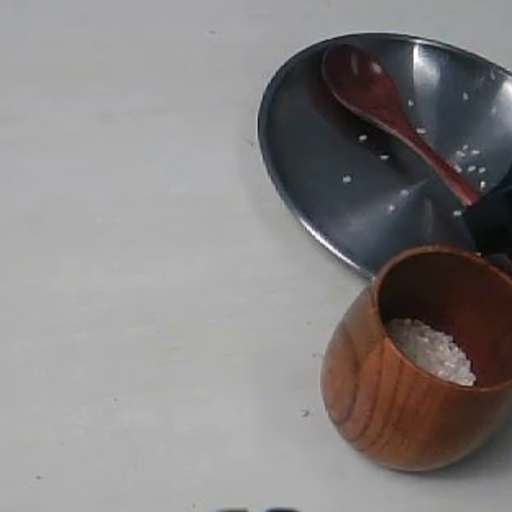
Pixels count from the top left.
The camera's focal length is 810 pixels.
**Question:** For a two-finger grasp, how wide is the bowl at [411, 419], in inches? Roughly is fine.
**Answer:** Maybe 3 in.

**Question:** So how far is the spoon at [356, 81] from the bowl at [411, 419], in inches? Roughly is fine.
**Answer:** Straight line: 10 in.

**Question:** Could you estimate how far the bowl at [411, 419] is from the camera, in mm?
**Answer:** The depth is 299 mm.

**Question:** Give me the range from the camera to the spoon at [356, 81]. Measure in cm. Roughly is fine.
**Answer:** The depth is 47 cm.

